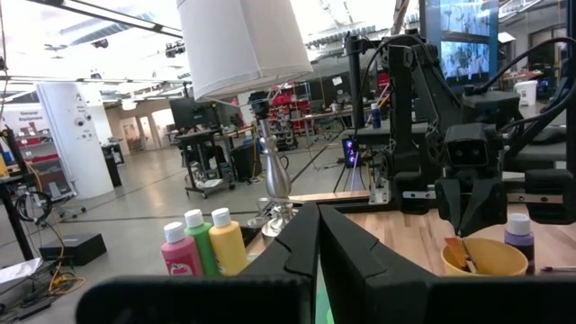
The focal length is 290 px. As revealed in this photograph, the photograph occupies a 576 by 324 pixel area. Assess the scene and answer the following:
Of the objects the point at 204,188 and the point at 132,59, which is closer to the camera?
the point at 204,188

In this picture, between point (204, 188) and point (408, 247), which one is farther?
point (204, 188)

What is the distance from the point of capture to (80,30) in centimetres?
398.4

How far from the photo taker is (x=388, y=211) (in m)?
0.568

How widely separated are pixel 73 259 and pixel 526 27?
19.594 ft

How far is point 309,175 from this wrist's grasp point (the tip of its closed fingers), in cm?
318.3

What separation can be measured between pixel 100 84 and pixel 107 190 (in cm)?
175.8

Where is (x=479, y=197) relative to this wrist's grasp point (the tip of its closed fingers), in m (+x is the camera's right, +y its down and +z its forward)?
(0.191, 0.016, 0.198)

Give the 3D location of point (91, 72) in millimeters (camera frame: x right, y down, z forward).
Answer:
(-3135, -1452, 4537)

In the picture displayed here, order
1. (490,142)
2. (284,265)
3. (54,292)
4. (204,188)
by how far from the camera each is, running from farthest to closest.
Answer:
(204,188), (54,292), (490,142), (284,265)

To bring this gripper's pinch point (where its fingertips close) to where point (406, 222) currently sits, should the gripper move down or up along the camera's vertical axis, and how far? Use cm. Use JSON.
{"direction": "down", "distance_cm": 8.4}

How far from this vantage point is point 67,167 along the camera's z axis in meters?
4.107

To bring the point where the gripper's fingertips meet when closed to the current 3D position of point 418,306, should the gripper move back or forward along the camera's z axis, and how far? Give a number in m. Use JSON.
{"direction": "back", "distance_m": 0.071}

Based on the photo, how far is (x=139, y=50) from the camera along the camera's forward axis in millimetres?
4628

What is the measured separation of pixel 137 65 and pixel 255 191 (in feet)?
10.513

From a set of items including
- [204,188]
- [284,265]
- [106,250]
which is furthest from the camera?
[204,188]

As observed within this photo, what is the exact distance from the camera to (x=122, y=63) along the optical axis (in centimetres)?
462.7

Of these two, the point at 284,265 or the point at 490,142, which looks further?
the point at 490,142

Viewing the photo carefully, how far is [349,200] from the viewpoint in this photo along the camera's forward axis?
2.191 feet

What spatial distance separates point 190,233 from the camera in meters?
0.443

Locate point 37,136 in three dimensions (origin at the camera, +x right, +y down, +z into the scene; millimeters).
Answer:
(-3684, -413, 4191)

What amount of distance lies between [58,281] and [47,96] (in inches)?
108.77

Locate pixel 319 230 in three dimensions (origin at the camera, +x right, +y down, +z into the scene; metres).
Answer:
(0.009, 0.019, 0.086)

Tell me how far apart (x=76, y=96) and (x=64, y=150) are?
78.1 cm

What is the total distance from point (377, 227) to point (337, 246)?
0.481m

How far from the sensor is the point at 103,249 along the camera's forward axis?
2.759 meters

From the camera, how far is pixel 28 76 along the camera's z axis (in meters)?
4.046
